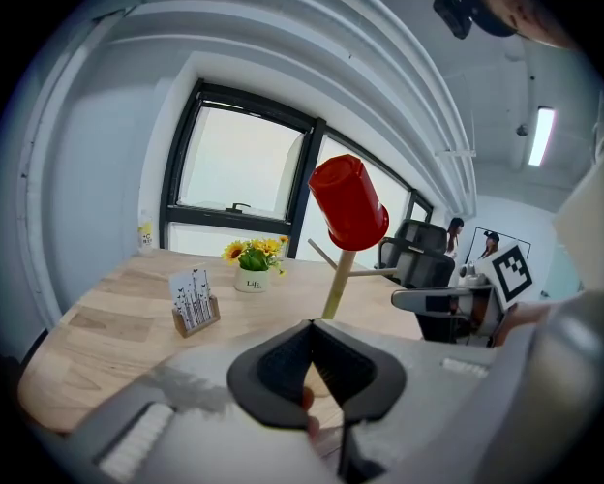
Prompt: If I'm looking through this camera, how far away is the point at (360, 288), in centimeters?
Response: roughly 64.8cm

Prompt: Camera distance of the point at (244, 226), in centimeters?
Response: roughly 98.4cm

Prompt: Estimate the distance between the camera and the point at (340, 113). Measure in centimeters.
Response: roughly 81.1cm

Prompt: distance from camera to the point at (395, 339), in centimeters?
Response: roughly 6.4cm

Prompt: What's the 3D distance the point at (340, 113) to the point at (254, 237), in centimeters?
Response: roughly 109.1cm

Prompt: How big is the depth gap between the point at (254, 237) and the point at (373, 289), in centimeters?
Response: roughly 39.7cm

